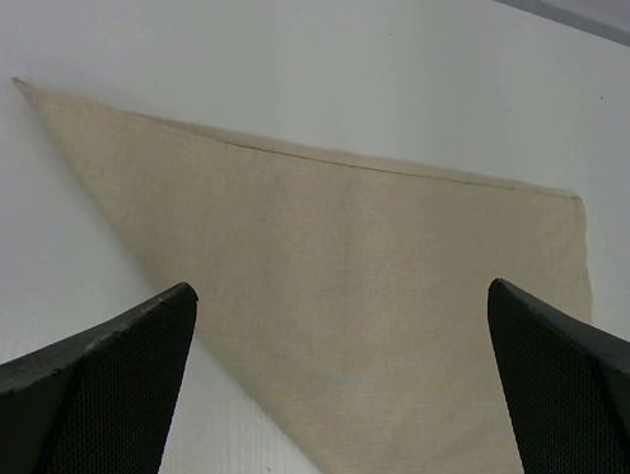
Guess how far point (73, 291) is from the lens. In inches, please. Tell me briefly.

The distance between the lens and point (73, 291) is 11.8 inches.

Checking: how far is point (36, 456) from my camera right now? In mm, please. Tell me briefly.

The camera is separated from point (36, 456) by 76 millimetres.

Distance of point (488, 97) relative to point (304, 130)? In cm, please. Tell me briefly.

In the real scene, point (304, 130) and point (488, 97) are separated by 19.5 centimetres, point to point.

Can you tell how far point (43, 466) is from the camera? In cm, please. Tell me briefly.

Point (43, 466) lies at roughly 7.8 centimetres from the camera.

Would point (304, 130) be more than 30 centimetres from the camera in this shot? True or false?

true

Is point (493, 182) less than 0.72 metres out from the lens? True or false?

true

